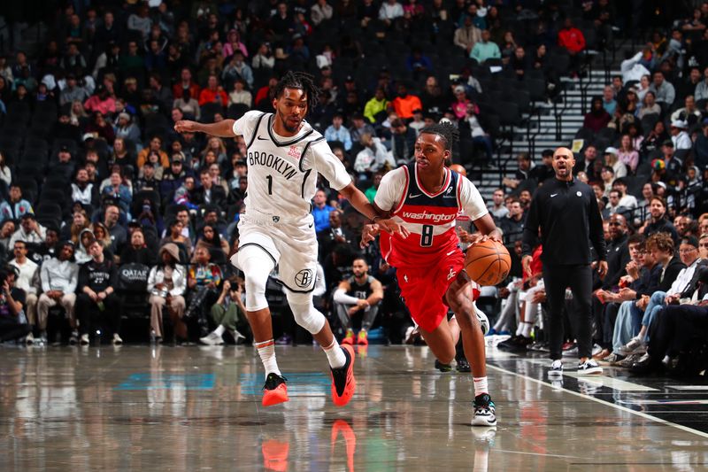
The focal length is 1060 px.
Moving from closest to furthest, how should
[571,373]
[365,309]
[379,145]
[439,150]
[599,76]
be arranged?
[439,150]
[571,373]
[365,309]
[379,145]
[599,76]

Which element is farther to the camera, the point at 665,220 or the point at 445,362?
the point at 665,220

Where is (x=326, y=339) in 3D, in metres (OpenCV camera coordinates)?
(-0.18, 0.67, 6.89)

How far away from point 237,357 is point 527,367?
130 inches

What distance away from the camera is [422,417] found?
20.9 feet

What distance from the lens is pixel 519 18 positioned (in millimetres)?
21891

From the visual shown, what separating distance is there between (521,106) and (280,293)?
24.0ft

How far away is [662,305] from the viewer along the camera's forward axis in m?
9.56

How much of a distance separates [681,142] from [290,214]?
11291 mm

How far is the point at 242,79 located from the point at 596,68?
729 centimetres

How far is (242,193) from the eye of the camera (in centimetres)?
1655

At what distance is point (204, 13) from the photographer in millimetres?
21484

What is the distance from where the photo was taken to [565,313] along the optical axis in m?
12.0

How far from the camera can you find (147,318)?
14867 millimetres

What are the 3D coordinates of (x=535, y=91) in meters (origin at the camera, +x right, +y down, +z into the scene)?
(3.43, -2.72, 20.02)

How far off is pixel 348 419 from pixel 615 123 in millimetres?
12877

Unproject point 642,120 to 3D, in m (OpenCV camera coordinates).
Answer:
(4.81, -1.92, 17.69)

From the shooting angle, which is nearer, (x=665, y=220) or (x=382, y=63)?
(x=665, y=220)

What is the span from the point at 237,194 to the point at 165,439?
11.3 meters

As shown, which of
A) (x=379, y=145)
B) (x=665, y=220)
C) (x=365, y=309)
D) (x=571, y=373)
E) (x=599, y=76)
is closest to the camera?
(x=571, y=373)

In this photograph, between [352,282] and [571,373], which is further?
[352,282]

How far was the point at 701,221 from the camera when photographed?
35.0 feet

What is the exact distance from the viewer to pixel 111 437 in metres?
5.56
